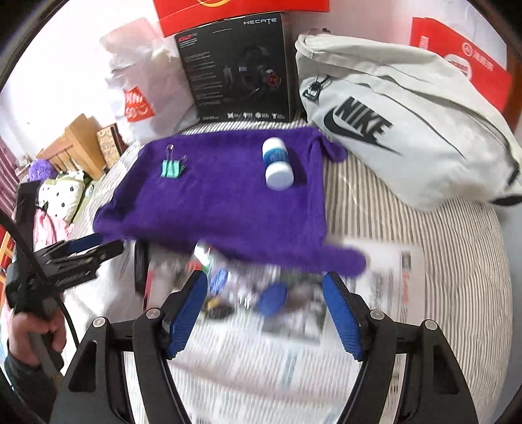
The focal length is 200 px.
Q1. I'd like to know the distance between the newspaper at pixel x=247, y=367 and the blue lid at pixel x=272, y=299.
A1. 7.8 centimeters

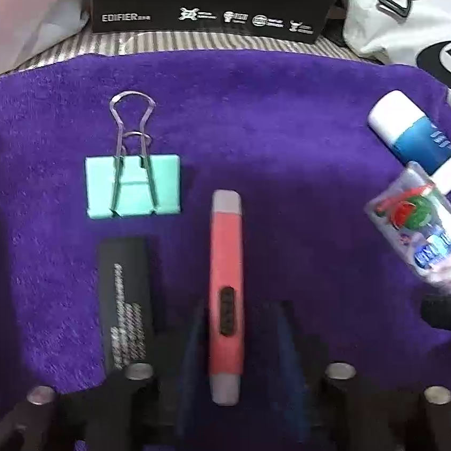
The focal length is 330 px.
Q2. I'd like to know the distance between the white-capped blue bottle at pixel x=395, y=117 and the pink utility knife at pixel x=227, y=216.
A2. 13.7 centimeters

